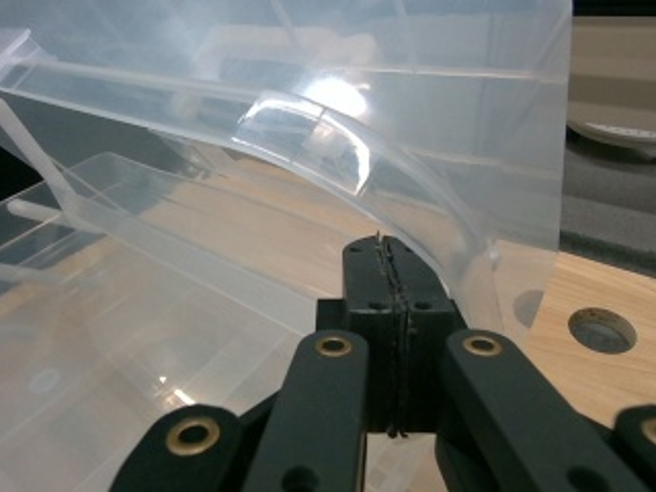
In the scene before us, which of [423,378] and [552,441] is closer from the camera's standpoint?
[552,441]

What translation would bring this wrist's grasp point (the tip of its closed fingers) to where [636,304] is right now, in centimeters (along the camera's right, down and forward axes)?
(25.4, 4.4, 26.1)

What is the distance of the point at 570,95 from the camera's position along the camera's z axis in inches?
48.26

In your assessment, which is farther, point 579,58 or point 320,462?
point 579,58

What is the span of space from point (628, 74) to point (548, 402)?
1.37 m

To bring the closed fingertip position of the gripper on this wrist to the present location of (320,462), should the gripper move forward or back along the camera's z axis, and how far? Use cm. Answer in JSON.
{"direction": "back", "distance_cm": 6.1}

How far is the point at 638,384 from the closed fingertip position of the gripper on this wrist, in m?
0.31

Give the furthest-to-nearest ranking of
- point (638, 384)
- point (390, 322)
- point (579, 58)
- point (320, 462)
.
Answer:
point (579, 58)
point (638, 384)
point (390, 322)
point (320, 462)

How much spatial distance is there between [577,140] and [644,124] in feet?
2.24

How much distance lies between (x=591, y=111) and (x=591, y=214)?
1.178 ft

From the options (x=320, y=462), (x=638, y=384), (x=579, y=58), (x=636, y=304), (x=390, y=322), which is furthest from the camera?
(x=579, y=58)

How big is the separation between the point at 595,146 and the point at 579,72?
0.67 m

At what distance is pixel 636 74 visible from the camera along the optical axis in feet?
3.61

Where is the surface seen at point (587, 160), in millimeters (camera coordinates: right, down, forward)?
(990, -325, 1661)

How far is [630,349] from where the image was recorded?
0.34 metres

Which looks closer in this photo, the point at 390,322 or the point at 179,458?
the point at 179,458

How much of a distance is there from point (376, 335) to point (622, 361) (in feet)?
1.10

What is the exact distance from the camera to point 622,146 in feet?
5.56

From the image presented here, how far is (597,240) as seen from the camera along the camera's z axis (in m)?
1.31

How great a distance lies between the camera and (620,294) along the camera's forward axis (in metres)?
0.39

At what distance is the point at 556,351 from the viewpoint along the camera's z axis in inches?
13.76

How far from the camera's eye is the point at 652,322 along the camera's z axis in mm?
356

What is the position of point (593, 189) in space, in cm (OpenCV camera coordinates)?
(92.6, -19.6, 151.6)

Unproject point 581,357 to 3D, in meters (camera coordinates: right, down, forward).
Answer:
(0.199, 0.088, 0.342)

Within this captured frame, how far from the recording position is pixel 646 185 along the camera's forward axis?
1483mm

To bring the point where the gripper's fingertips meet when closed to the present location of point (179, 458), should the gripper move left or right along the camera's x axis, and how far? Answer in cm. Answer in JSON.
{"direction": "left", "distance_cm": 3.1}

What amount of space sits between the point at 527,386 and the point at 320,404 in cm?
3.0
